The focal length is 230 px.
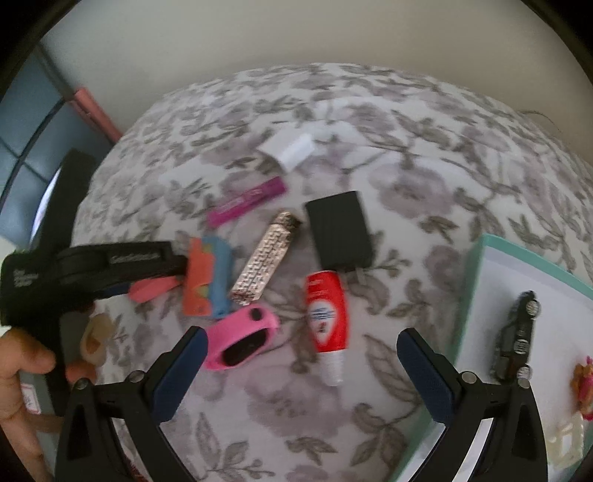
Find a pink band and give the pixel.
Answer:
(241, 341)

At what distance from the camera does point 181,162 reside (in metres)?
0.283

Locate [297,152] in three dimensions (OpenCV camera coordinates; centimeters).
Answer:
(-0.3, -10.5, 20.4)

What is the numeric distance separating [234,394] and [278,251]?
120mm

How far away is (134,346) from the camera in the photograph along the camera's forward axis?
0.190 m

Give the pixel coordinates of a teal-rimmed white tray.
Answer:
(478, 281)

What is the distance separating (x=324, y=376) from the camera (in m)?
0.135

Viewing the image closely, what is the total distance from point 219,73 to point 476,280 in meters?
0.679

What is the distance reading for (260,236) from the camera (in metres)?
0.198

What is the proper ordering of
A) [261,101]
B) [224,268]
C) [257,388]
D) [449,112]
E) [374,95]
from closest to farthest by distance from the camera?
[257,388], [224,268], [449,112], [374,95], [261,101]

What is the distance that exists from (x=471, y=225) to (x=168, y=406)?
233 millimetres

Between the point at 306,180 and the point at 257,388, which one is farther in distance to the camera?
the point at 306,180

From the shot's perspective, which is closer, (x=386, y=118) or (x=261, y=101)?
(x=386, y=118)

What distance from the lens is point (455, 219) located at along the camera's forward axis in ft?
0.525

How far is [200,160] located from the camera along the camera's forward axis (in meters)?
0.248

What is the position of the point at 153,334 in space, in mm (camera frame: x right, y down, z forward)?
(-149, 75, 189)

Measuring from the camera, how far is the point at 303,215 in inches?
7.71

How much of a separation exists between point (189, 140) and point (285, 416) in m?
0.391

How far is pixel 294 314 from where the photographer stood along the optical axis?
0.167 m

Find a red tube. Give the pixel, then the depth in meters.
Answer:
(326, 315), 0.141 meters

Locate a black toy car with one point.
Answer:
(519, 333)
